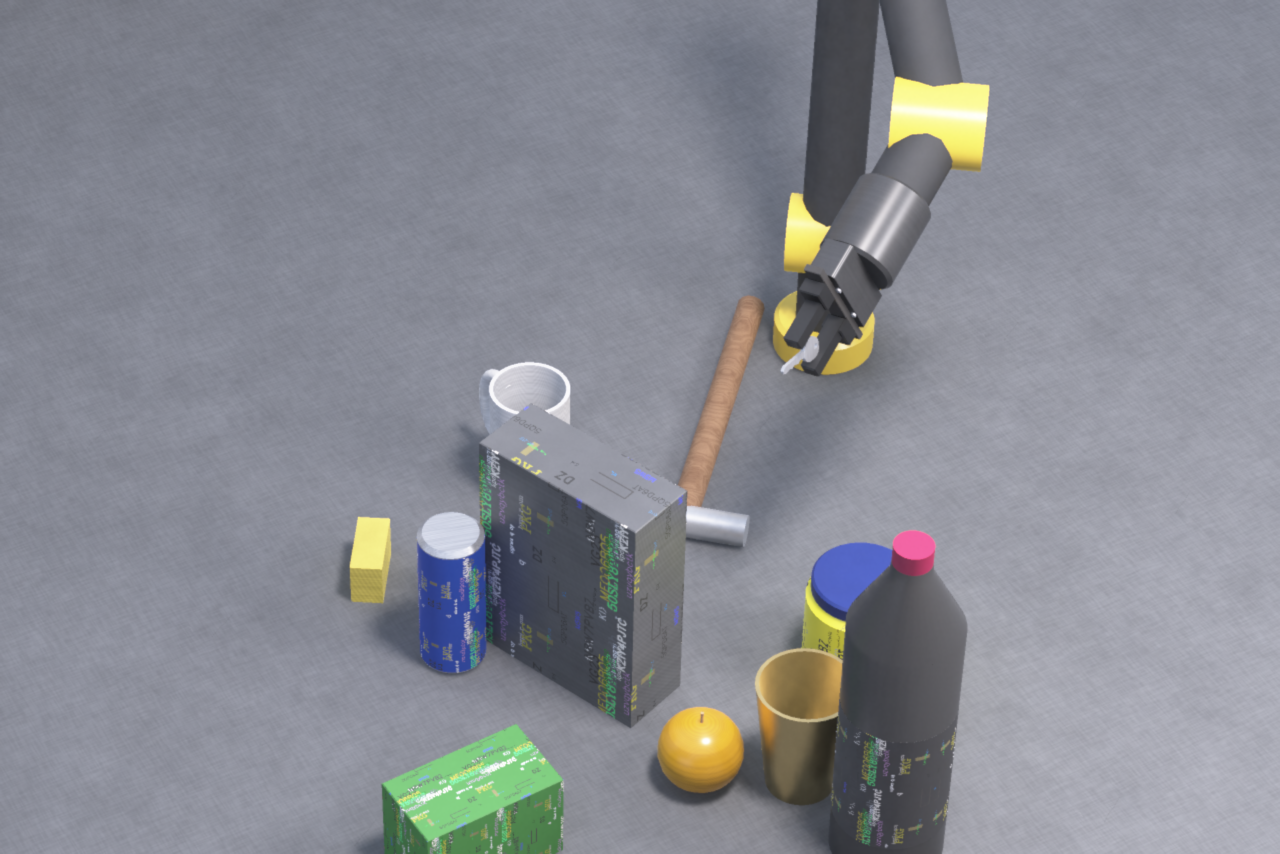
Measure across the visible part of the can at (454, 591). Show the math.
Actual size ≈ 5.2 cm
Edge pixels: (418, 593), (485, 591)
Size in the image = √((485 − 418)² + (593 − 591)²) = 67 px
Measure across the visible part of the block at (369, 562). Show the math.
Actual size ≈ 7.0 cm
Edge pixels: (364, 601), (376, 518)
Size in the image = √((376 − 364)² + (601 − 518)²) = 84 px
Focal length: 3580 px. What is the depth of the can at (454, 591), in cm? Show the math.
Distance = focal length × actual size ÷ size in the image = 3580 × 5.2 ÷ 67 = 277.9 cm
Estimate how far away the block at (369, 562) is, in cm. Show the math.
Distance = focal length × actual size ÷ size in the image = 3580 × 7.0 ÷ 84 = 298.3 cm
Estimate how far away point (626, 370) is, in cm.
314.7
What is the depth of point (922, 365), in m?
3.160
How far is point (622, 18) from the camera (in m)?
3.549
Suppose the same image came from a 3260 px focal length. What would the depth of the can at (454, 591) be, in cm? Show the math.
Distance = focal length × actual size ÷ size in the image = 3260 × 5.2 ÷ 67 = 253.0 cm
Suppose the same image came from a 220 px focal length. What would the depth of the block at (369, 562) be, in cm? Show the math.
Distance = focal length × actual size ÷ size in the image = 220 × 7.0 ÷ 84 = 18.3 cm
